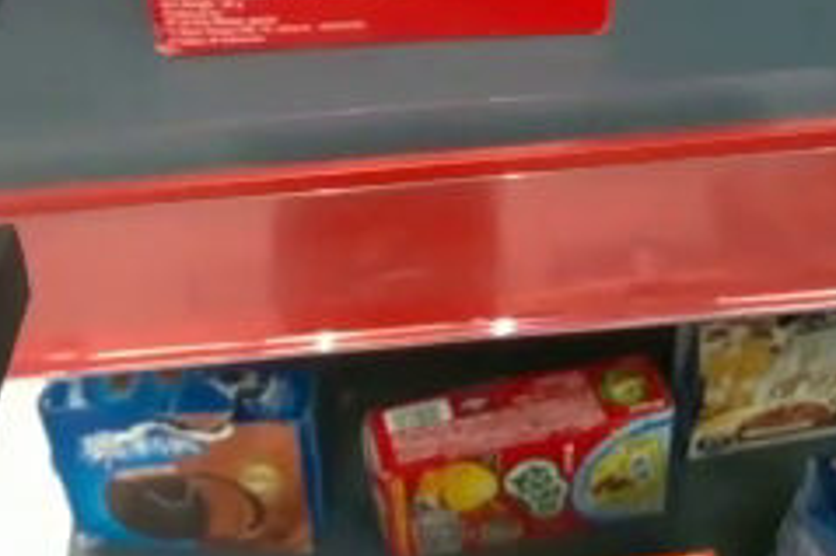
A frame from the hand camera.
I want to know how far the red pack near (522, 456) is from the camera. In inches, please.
~22.2 in
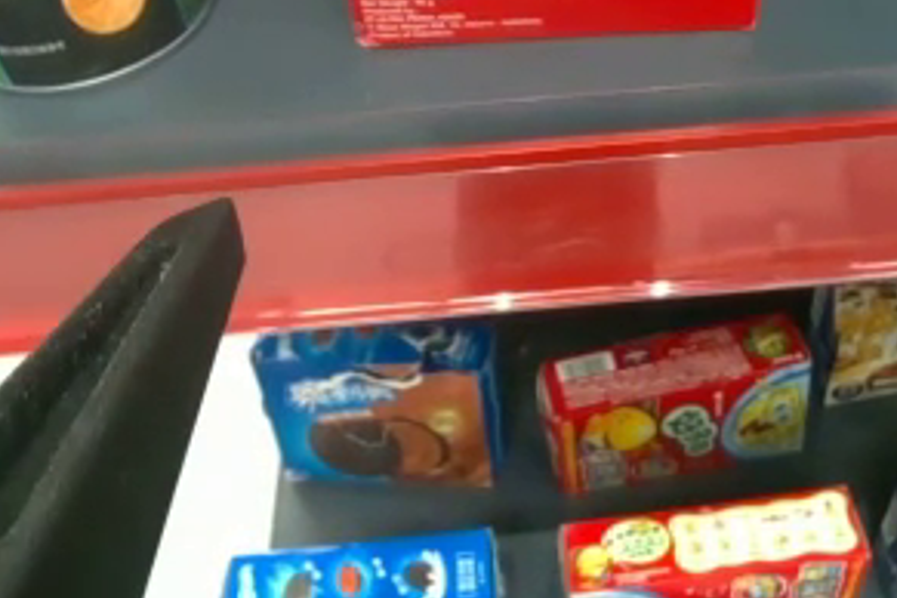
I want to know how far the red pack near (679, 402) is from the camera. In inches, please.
~22.1 in
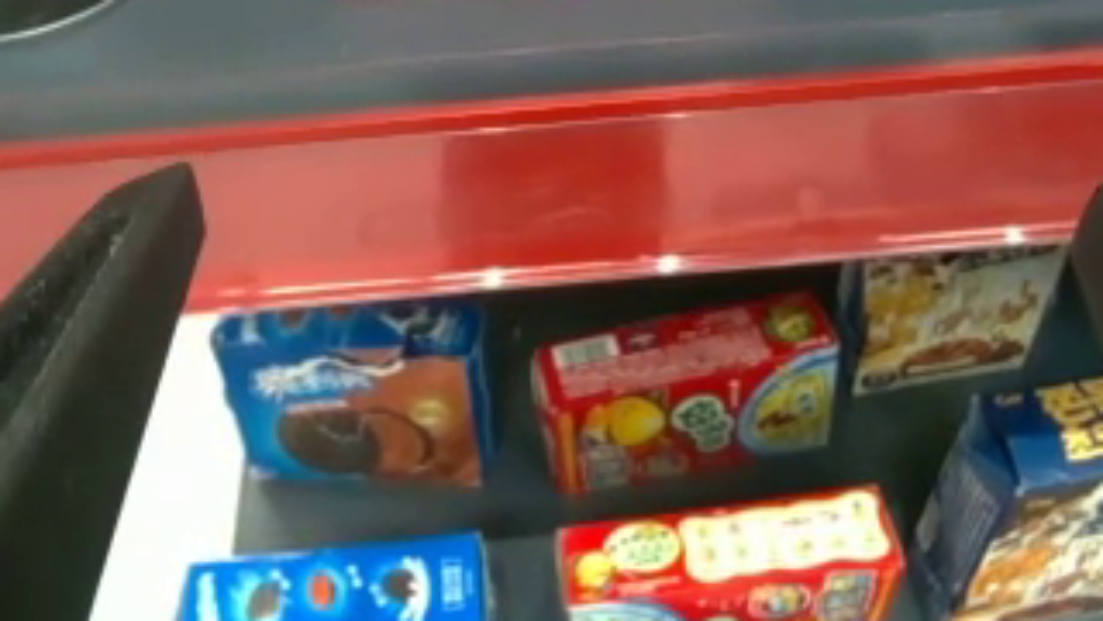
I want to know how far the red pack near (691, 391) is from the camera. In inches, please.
~22.1 in
